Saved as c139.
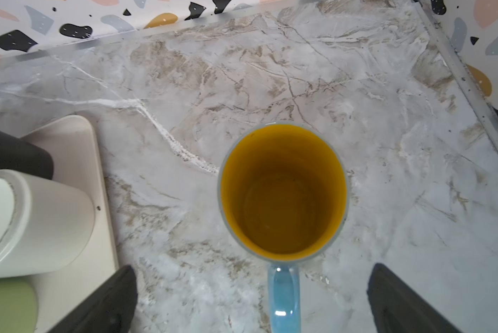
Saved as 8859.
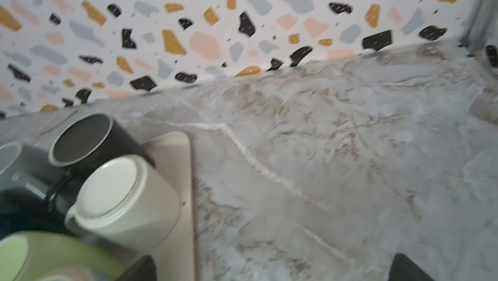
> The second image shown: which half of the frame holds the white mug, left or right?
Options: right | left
left
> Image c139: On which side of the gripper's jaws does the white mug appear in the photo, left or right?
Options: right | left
left
